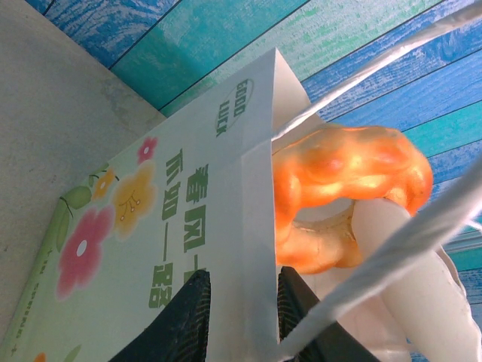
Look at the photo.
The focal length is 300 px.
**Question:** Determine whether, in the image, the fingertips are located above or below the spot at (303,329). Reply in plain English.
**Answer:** The fingertips appear above the spot at (303,329) in the image.

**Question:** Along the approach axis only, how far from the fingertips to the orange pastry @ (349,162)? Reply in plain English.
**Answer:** Depth-wise, along the approach, the orange pastry lies in front of the fingers by 0.04 m.

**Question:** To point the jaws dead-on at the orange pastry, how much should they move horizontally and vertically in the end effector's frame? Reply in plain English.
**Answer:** In the plane perpendicular to the gripper's axis, the tool must move to align with the orange pastry by 0.04 m to the right and 0.03 m up.

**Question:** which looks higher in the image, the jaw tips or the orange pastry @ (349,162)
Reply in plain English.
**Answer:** The orange pastry @ (349,162) is higher in the image.

